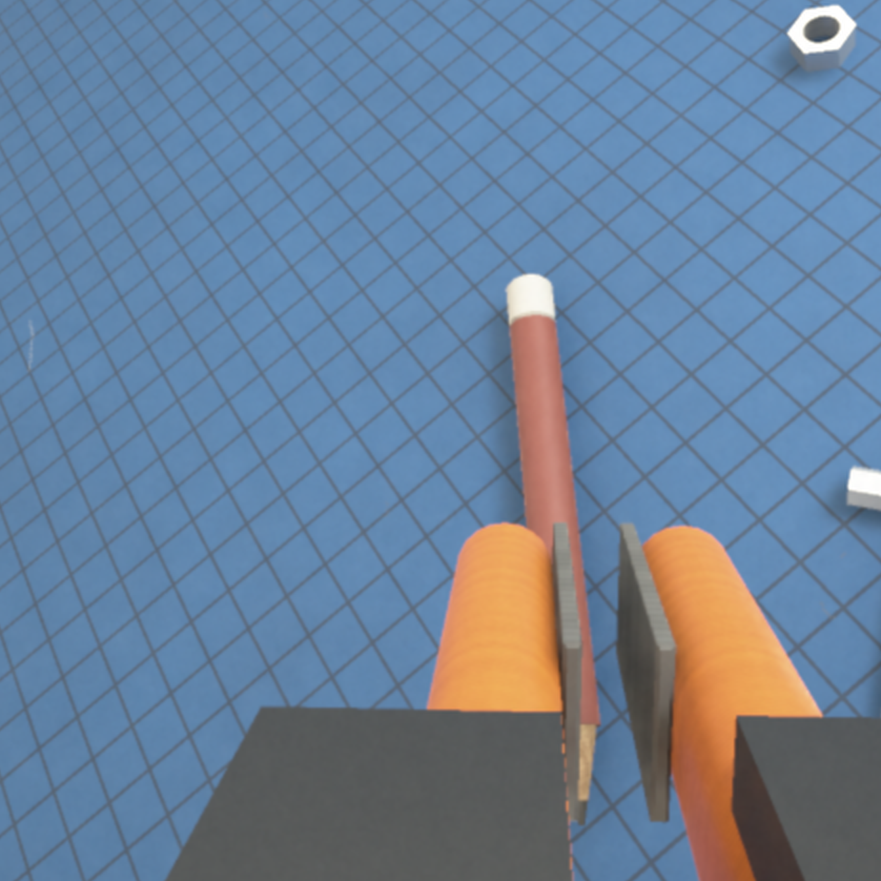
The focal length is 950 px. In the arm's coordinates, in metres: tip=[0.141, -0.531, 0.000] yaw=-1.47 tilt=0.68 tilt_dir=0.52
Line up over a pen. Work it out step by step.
Pen: pixel (550, 470)
Where the gripper would land, going straight down: (653, 643)
Gap right in the image ~ -0.018 m
Gap up in the image ~ 0.033 m
Image right, in the arm's axes = (cos(yaw), sin(yaw)) = (cos(-1.47), sin(-1.47)) = (0.101, -0.995)
Image up, in the arm's axes = (-sin(yaw), cos(yaw)) = (0.995, 0.101)
Move = gap right * image right + gap up * image up = -0.018 * (0.101, -0.995) + 0.033 * (0.995, 0.101) = (0.031, 0.021) m
Target = tip + move = (0.141, -0.531) + (0.031, 0.021) = (0.172, -0.510) m
Distance to move = sqrt(0.031**2 + 0.021**2) = 0.037 m
Already lined up (within 0.02 m)? 0.037 >= 0.02, so no
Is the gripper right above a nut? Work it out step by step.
Nut: pixel (822, 27)
Where the gripper would land, going straight down: (653, 643)
Gap right in the image ~ 0.047 m
Gap up in the image ~ 0.140 m
Image right, in the arm's axes = (cos(yaw), sin(yaw)) = (cos(-1.47), sin(-1.47)) = (0.101, -0.995)
Image up, in the arm's axes = (-sin(yaw), cos(yaw)) = (0.995, 0.101)
Move = gap right * image right + gap up * image up = 0.047 * (0.101, -0.995) + 0.140 * (0.995, 0.101) = (0.144, -0.033) m
Target = tip + move = (0.141, -0.531) + (0.144, -0.033) = (0.285, -0.564) m
Distance to move = sqrt(0.144**2 + (-0.033)**2) = 0.148 m
Lined up (within 0.02 m)? 0.148 >= 0.02, so no
